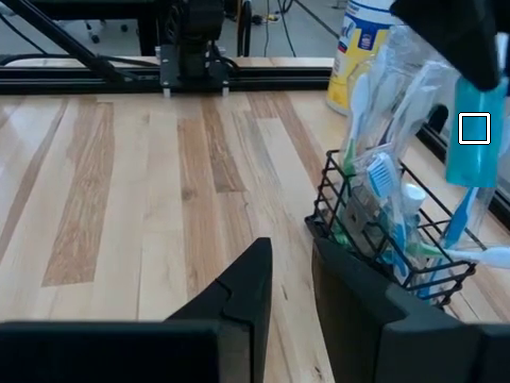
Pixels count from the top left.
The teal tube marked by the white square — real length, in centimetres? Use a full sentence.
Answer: The longest side of the teal tube marked by the white square is approximately 5.6cm.
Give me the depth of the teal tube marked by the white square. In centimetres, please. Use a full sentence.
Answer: From where the picture was taken, the teal tube marked by the white square is about 20.3cm away.
